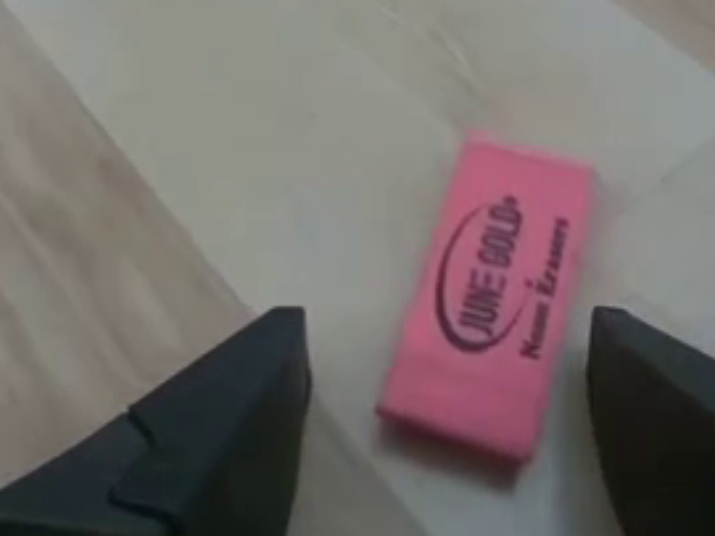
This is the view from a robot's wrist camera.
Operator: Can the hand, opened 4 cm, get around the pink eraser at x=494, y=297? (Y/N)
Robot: Y
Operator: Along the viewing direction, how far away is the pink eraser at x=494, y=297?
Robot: I'd say 104 mm.
